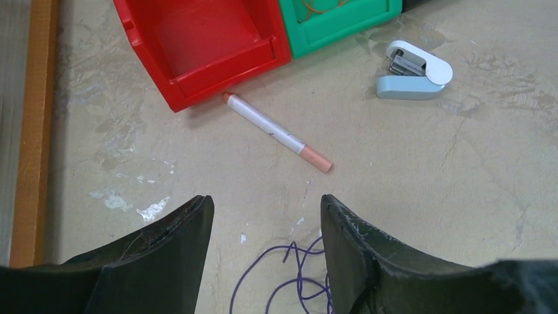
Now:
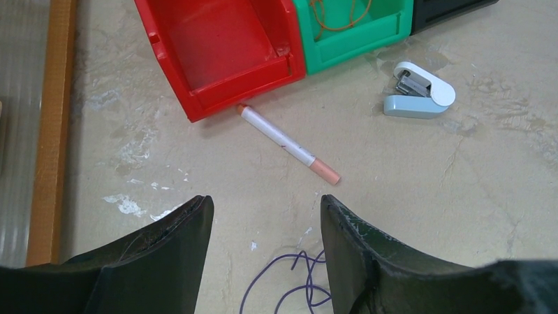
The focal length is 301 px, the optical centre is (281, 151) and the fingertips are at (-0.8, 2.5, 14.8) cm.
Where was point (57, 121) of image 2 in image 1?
[39, 116]
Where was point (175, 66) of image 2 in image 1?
[153, 54]
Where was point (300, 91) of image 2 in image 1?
[288, 77]
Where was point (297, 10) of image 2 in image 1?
out of view
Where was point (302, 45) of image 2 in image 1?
[284, 26]
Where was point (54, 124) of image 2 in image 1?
[36, 119]
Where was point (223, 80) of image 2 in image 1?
[205, 66]
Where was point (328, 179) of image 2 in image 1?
[320, 166]
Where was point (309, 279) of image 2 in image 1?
[300, 271]
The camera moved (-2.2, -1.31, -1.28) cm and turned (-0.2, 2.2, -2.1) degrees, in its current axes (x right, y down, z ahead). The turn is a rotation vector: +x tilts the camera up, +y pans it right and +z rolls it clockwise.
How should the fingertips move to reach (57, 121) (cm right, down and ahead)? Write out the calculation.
Same point in image 1: (39, 116)
Lens distortion: small
With the camera's turn undone = (39, 116) rotated by (0.2, -2.2, 2.1) degrees = (21, 104)
Parallax in x = 21 - 57 = -36 px
Pixels from centre = 21 - 281 = -260 px
Depth = (focal length * move right - pixels from centre * move ahead) / parallax = (301 * (-2.2) - (-260) * (-1.28)) / (-36) = (-662.2 - 332.8) / (-36) = -995 / (-36) = 27.6 cm
Right of the camera ~ -20.8 cm
Down from the camera ~ -2.8 cm
Offset = (right, down, depth) - fingertips = (-20.8, -2.8, 27.6) - (-0.8, 2.5, 14.8) = (-20.0, -5.3, 12.8) cm
Between the fingers? no
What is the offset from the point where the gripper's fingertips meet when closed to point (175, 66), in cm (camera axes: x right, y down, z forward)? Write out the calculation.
Same point in image 1: (153, 54)
Lens distortion: small
With the camera's turn undone = (153, 54) rotated by (0.2, -2.2, 2.1) degrees = (143, 46)
Parallax in x = 143 - 175 = -32 px
Pixels from centre = 143 - 281 = -138 px
Depth = (focal length * move right - pixels from centre * move ahead) / parallax = (301 * (-2.2) - (-138) * (-1.28)) / (-32) = (-662.2 - 176.64) / (-32) = -838.84 / (-32) = 26.2 cm
Right of the camera = (x - centre x) * depth / focal length = (175 - 281) * 26.2 / 301 = -9.2 cm
Down from the camera = (y - centre y) * depth / focal length = (66 - 151) * 26.2 / 301 = -7.4 cm
Offset = (right, down, depth) - fingertips = (-9.2, -7.4, 26.2) - (-0.8, 2.5, 14.8) = (-8.4, -9.9, 11.4) cm
Between the fingers? no
